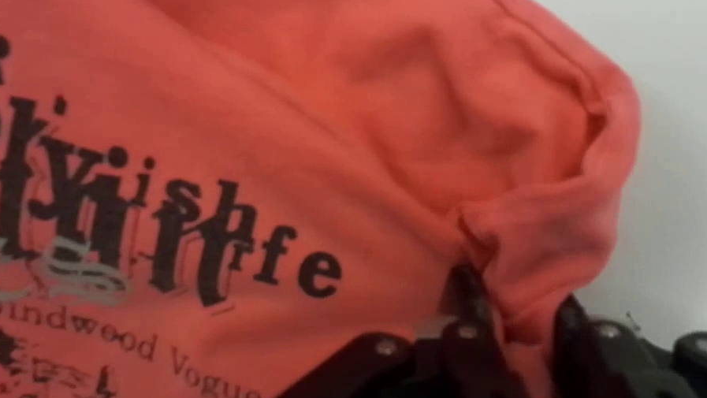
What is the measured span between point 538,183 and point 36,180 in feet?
0.489

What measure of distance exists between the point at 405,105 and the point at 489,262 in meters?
0.053

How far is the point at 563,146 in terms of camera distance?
158 mm

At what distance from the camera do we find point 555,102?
0.159 metres

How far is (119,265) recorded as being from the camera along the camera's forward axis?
0.607ft

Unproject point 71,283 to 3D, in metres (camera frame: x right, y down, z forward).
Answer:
(-0.089, 0.027, 0.189)

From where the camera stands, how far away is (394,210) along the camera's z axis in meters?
0.170

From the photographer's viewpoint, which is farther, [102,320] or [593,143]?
[102,320]

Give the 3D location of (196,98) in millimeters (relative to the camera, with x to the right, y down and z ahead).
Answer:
(-45, -29, 173)

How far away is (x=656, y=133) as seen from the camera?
166 millimetres

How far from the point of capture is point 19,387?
0.651 feet

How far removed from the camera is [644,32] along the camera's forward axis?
160mm

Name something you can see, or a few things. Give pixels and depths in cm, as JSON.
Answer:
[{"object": "orange cloth", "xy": [266, 161], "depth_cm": 17.3}]

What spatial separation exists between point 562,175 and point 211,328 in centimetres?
11.6

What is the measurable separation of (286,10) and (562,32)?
80 mm

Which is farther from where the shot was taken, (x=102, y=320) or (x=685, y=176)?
(x=102, y=320)

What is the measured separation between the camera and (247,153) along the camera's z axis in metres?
0.174
